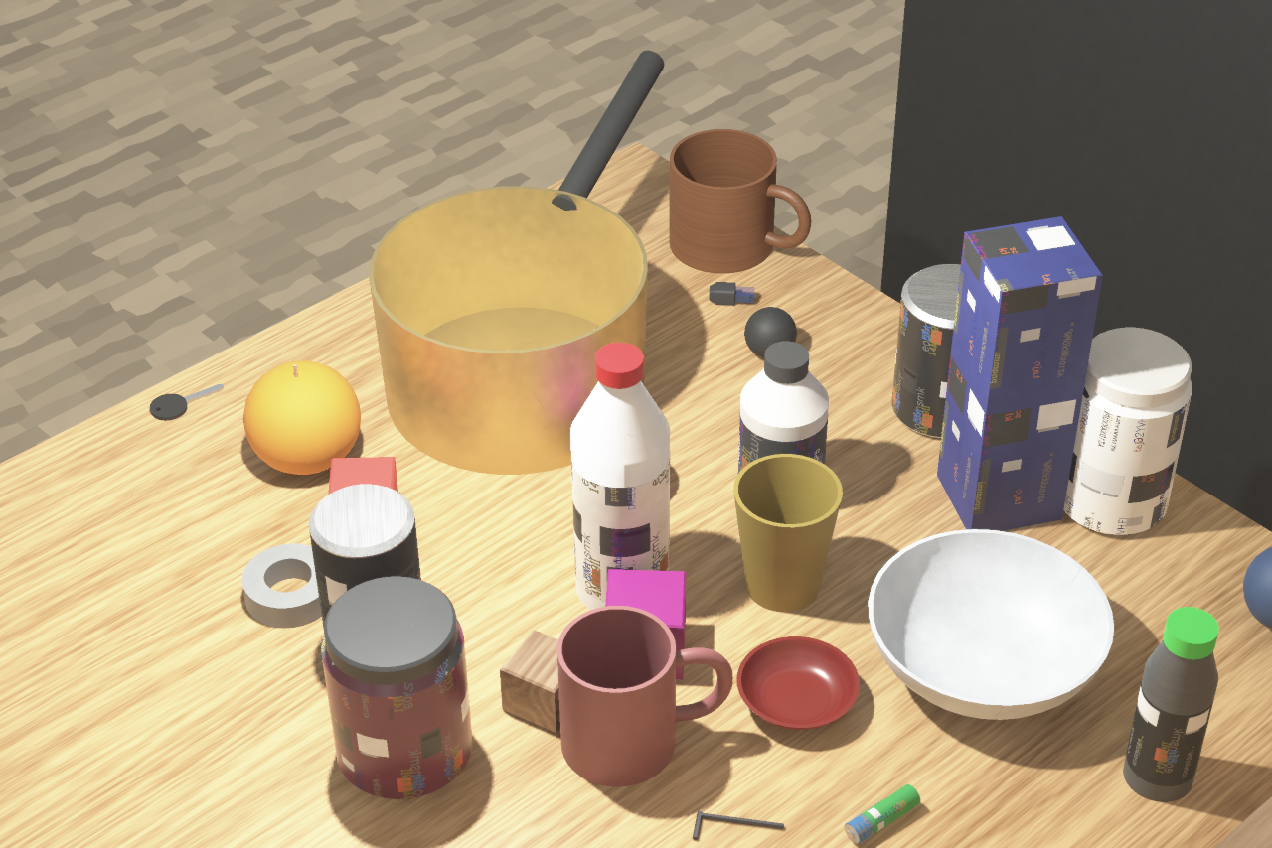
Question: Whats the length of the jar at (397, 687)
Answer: close to 0.14 meters

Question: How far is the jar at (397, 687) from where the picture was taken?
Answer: Looks like 1.28 meters.

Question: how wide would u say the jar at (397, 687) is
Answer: Looks like 0.08 meters.

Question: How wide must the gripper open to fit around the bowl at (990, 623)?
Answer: Around 0.15 meters, I'd say.

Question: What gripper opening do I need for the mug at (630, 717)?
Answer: The mug at (630, 717): about 0.10 meters.

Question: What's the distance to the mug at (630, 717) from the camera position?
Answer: 1.31 meters, roughly.

